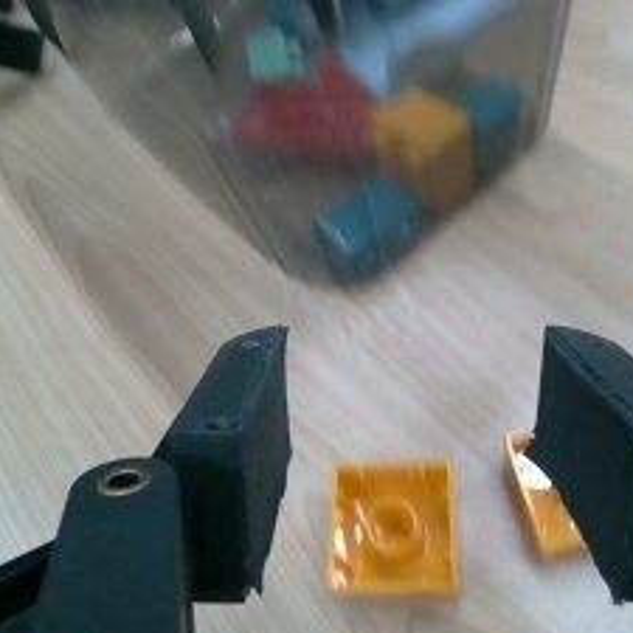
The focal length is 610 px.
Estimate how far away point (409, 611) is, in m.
0.162
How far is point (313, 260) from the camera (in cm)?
20.3
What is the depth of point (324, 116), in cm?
14.8
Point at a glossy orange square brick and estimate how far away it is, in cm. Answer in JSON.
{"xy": [395, 530], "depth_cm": 16.3}
